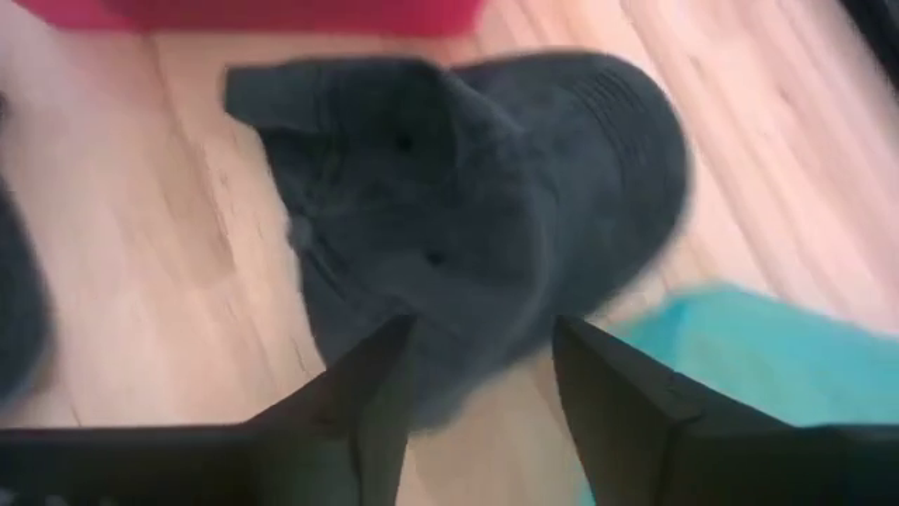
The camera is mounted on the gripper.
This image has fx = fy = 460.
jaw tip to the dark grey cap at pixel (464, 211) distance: 98mm.
